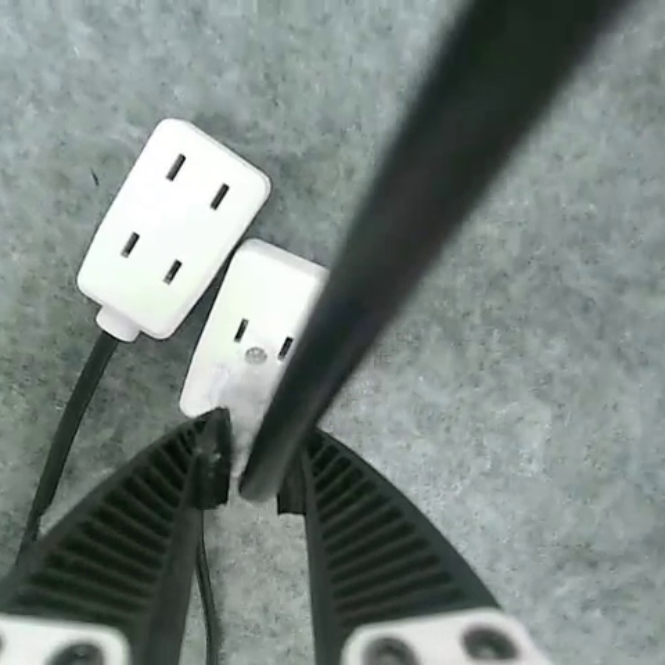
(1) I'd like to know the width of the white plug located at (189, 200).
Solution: 0.029 metres.
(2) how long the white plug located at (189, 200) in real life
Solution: 0.058 metres.
